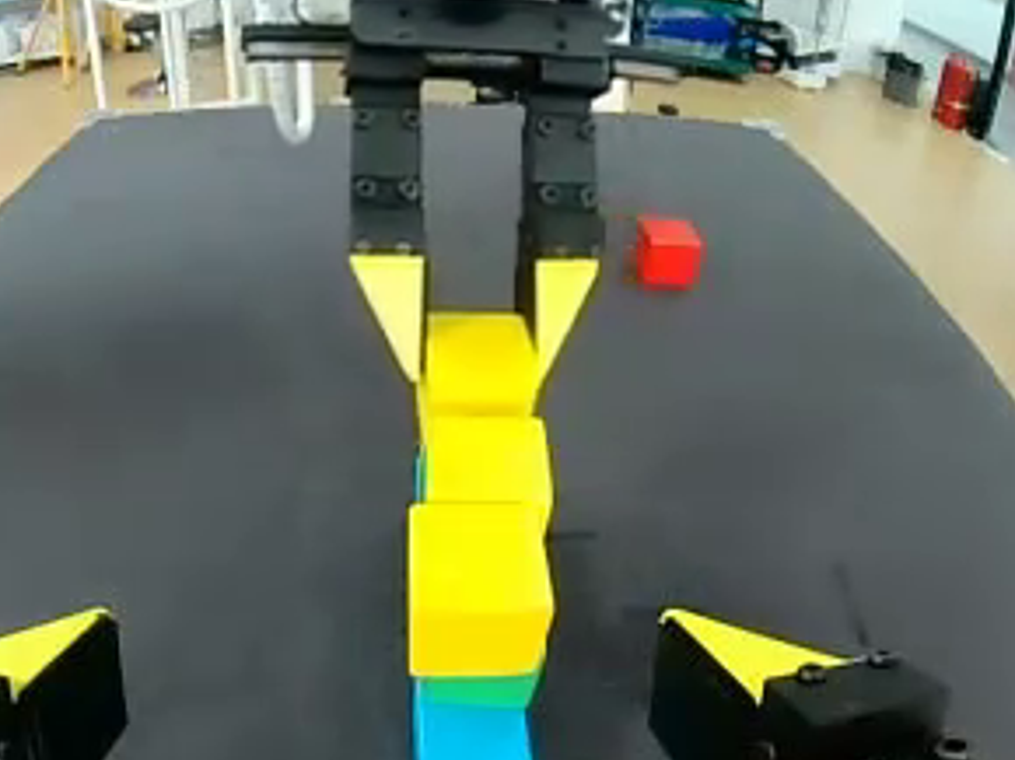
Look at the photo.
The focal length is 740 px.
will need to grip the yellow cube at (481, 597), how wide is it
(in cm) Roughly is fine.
roughly 3 cm

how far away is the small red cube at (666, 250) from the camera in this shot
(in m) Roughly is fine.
roughly 0.40 m

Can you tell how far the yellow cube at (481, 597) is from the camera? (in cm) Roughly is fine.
roughly 15 cm

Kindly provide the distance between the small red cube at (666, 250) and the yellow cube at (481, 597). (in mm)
roughly 306 mm

